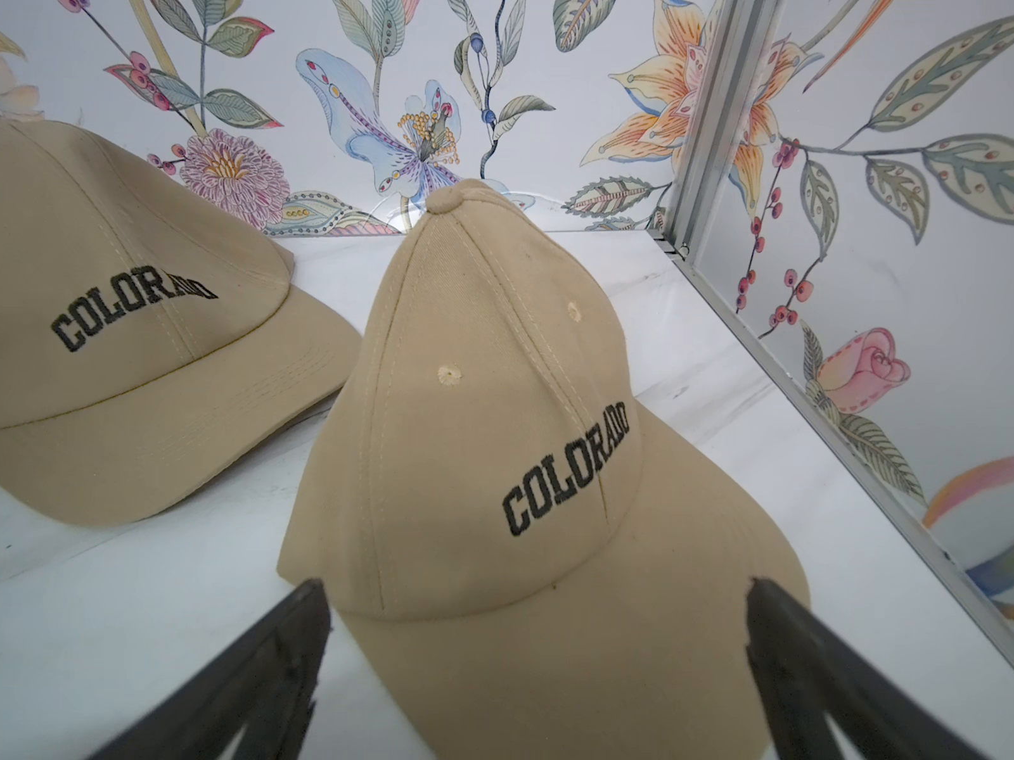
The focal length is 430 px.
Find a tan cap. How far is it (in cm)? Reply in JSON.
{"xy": [535, 550], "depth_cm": 16.1}
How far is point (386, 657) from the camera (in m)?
0.159
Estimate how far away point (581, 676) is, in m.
0.149
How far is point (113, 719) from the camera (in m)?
0.143
